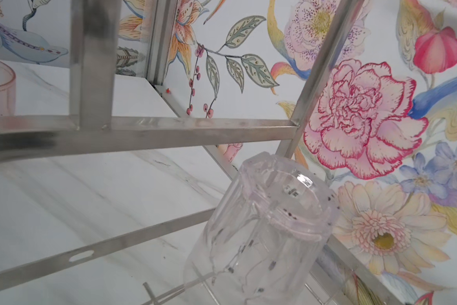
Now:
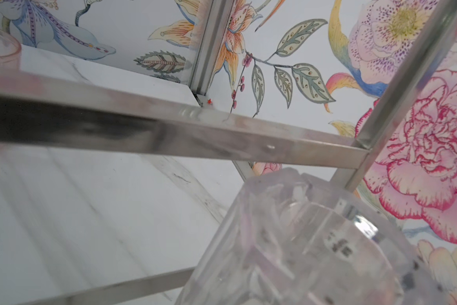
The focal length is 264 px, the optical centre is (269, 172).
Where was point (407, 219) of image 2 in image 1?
[337, 168]
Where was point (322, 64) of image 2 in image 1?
[265, 55]
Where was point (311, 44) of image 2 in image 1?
[255, 38]
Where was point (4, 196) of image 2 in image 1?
[28, 195]
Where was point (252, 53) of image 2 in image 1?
[203, 44]
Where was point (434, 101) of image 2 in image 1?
[346, 82]
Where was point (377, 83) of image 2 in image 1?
[308, 69]
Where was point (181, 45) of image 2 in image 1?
[132, 39]
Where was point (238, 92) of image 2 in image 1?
[195, 81]
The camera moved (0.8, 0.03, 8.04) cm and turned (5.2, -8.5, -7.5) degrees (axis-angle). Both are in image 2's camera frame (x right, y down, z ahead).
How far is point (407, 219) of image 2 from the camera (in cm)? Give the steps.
Same point in image 1: (337, 168)
Lens distortion: small
Without the rotation = (337, 168) rotated by (-5.2, 8.5, 7.5) degrees = (379, 204)
Parallax in x = 379 - 407 = -28 px
Pixels from centre = 379 - 269 = 110 px
Depth = (focal length * move right - pixels from centre * move ahead) / parallax = (264 * 0.8 - 110 * 8.04) / (-28) = (211.2 - 884.4) / (-28) = -673.2 / (-28) = 24.0 cm
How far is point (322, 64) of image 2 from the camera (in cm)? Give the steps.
Same point in image 1: (265, 55)
Lens distortion: small, but non-square pixels can throw off triangulation
Estimated depth ~ 32.5 cm
